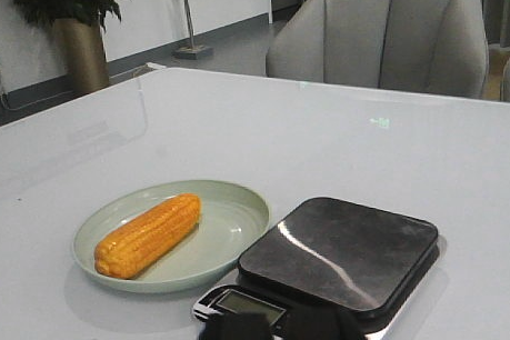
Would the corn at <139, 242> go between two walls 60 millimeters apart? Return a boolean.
True
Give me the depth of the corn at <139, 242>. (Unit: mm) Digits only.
505
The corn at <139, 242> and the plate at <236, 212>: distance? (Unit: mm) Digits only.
126
